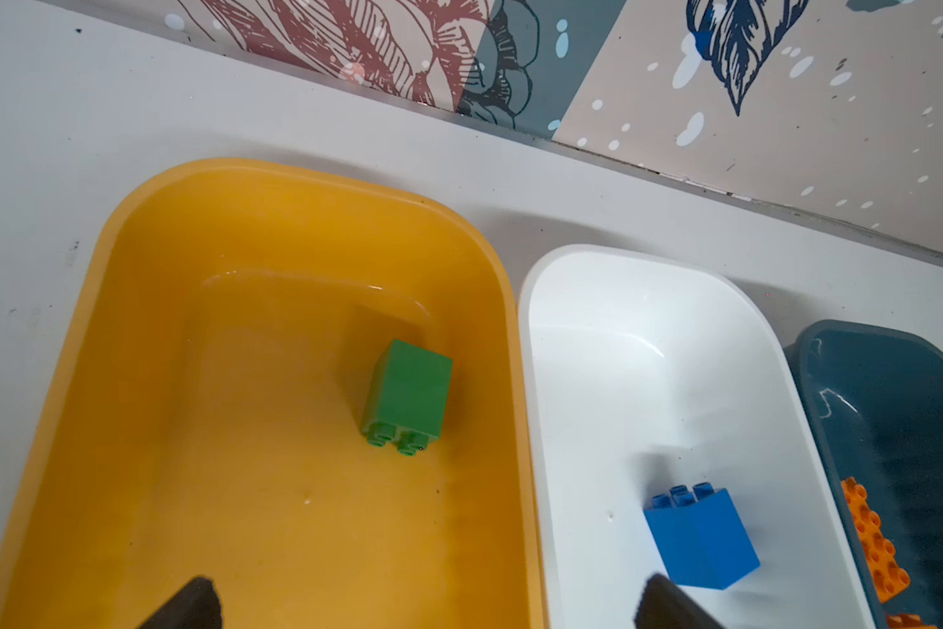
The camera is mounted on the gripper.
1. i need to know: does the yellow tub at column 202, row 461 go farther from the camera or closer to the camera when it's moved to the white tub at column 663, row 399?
Farther.
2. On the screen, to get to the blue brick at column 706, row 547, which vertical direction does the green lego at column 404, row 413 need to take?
Down.
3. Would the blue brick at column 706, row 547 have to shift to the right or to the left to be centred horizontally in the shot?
Left.
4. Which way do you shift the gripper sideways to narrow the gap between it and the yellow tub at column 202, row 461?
Left.
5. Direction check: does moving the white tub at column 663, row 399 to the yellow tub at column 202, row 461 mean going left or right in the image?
Left.
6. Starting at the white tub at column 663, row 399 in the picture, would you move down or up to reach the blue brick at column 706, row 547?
Down.
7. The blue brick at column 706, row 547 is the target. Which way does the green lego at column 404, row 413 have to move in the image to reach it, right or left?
Right.
